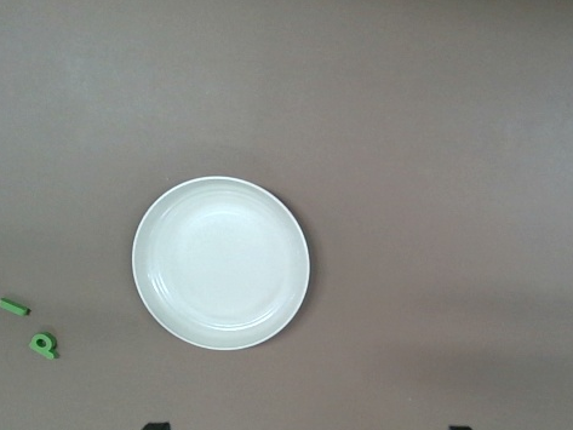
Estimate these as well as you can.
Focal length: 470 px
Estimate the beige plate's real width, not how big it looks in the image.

Roughly 200 mm

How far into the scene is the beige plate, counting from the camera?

Roughly 544 mm

